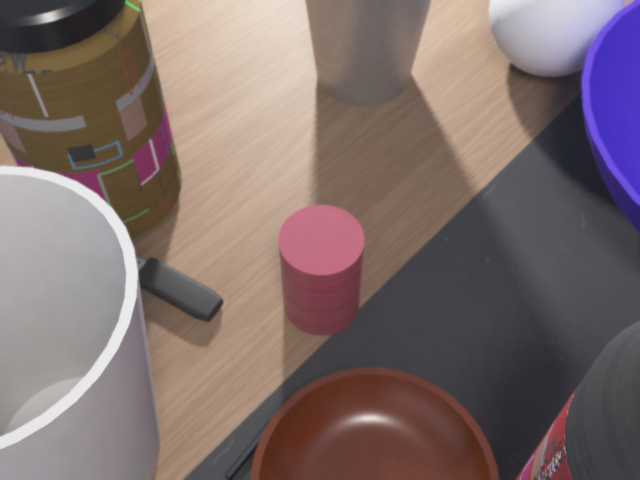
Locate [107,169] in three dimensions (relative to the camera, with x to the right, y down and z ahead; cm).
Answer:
(-8.5, -2.8, 30.6)

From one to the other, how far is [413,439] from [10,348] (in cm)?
15.4

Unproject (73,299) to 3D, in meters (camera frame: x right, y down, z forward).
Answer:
(-0.087, 0.021, 0.270)

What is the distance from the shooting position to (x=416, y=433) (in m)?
0.293

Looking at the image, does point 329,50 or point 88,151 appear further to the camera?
point 329,50

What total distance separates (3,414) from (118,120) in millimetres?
121

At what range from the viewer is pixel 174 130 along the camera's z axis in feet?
1.285

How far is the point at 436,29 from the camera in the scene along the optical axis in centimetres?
43.6

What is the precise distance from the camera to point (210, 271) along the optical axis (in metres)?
0.343

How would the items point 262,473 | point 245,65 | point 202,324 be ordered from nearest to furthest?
point 262,473 → point 202,324 → point 245,65

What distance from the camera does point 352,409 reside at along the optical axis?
0.296m

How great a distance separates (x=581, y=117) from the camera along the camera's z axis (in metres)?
0.395

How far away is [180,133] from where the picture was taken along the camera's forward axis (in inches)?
15.38

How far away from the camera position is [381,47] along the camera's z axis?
363 millimetres

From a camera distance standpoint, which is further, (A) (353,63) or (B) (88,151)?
(A) (353,63)

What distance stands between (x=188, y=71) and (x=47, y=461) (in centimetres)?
26.3

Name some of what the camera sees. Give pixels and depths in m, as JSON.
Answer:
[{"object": "plug", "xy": [178, 289], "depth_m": 0.329}]

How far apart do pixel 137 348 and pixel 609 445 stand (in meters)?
0.125
